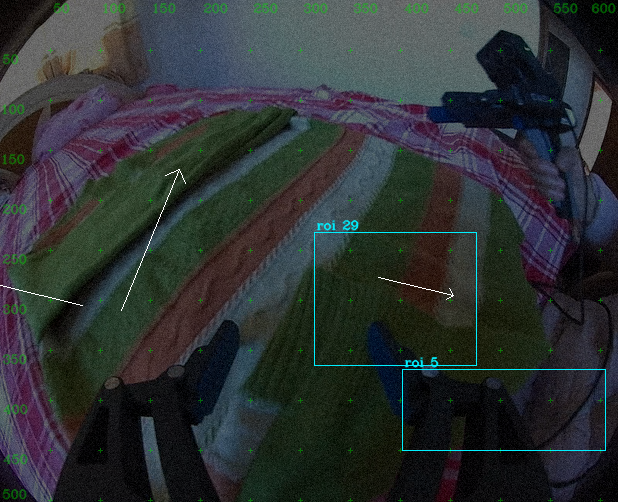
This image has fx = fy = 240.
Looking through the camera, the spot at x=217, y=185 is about 0.212 metres away.
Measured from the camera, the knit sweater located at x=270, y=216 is 0.184 metres away.
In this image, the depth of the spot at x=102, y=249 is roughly 0.149 metres.
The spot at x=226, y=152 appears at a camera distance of 0.232 metres.
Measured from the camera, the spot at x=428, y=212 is 0.204 metres away.
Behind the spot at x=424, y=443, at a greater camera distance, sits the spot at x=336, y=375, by 0.071 metres.
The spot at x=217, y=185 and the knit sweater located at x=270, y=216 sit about 0.076 metres from each other.
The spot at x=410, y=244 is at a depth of 0.176 metres.
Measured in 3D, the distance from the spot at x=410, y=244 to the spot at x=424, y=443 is 0.157 metres.
